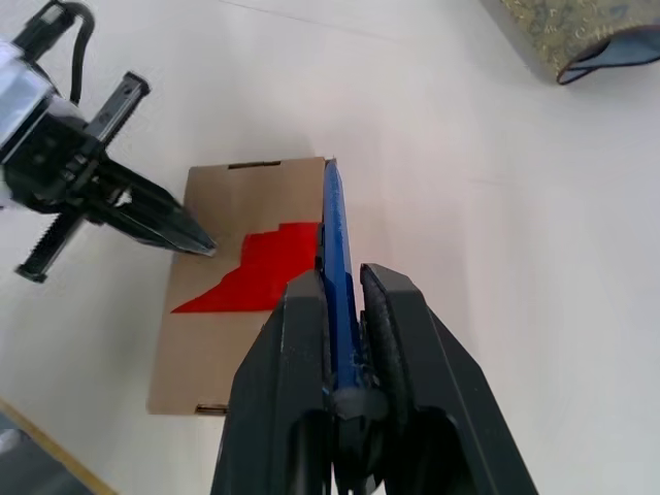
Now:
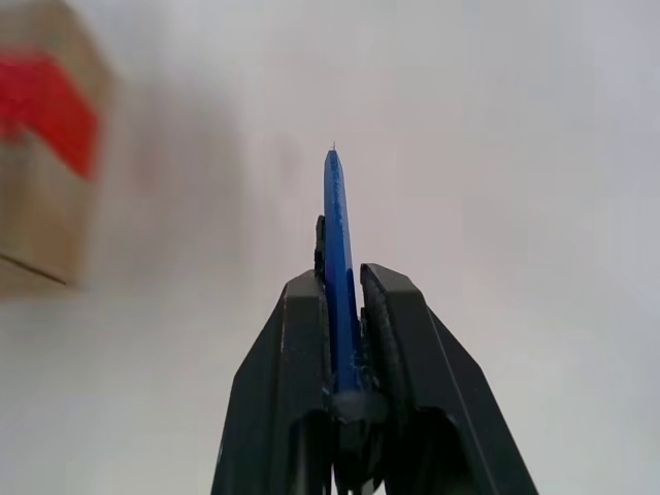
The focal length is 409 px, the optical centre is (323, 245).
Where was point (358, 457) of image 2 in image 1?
on the gripper
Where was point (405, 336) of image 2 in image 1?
on the gripper
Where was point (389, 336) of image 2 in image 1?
on the gripper
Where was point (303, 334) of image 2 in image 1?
on the gripper
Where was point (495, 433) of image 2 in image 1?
on the gripper
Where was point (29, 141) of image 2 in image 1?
hidden
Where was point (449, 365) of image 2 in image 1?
on the gripper
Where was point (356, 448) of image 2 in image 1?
on the gripper
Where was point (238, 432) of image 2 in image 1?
on the gripper
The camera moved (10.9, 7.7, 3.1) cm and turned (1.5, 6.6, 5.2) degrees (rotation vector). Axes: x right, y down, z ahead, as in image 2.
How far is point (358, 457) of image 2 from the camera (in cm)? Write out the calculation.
Match in image 1: it moves with the camera, so can't triangulate
Estimated depth ≈ 6.1 cm
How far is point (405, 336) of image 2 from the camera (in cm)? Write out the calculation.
Match in image 1: it moves with the camera, so can't triangulate
Estimated depth ≈ 6.5 cm
